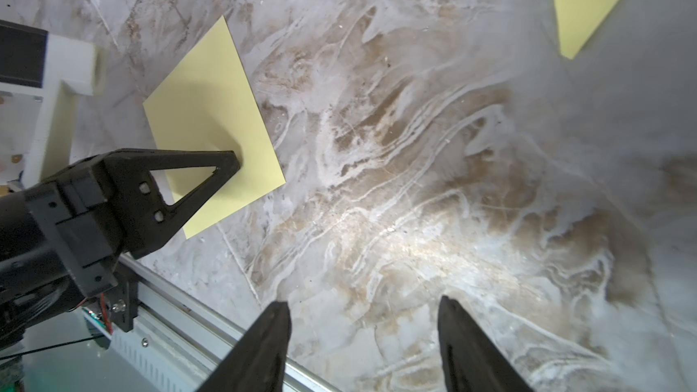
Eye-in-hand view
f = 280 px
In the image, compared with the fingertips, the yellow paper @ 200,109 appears higher.
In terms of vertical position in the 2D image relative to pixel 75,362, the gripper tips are further up.
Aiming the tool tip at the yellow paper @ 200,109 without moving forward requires 155mm to the left and 12mm up.
